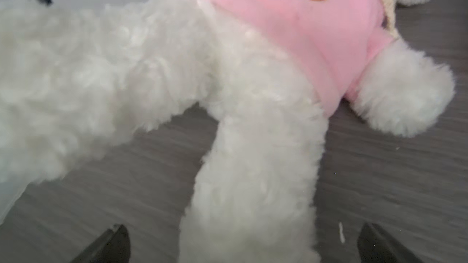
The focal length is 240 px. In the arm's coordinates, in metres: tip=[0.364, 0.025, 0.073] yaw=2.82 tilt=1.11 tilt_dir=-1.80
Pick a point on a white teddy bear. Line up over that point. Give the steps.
White teddy bear: pixel (280, 16)
Spot straight below the gripper: (240, 238)
Offset right in the picture ≈ 0.026 m
Offset up in the picture ≈ 0.088 m
Picture right, in the arm's axes = (cos(yaw), sin(yaw)) = (cos(2.82), sin(2.82)) = (-0.949, 0.316)
Picture up, in the arm's axes = (-sin(yaw), cos(yaw)) = (-0.316, -0.949)
Move = offset right * picture right + offset up * picture up = 0.026 * (-0.949, 0.316) + 0.088 * (-0.316, -0.949) = (-0.052, -0.075) m
New position = tip + move = (0.364, 0.025) + (-0.052, -0.075) = (0.312, -0.050) m
Distance to move = sqrt((-0.052)^2 + (-0.075)^2) = 0.091 m
Lined up to begin with (within 0.02 m)? 0.091 >= 0.02, so no
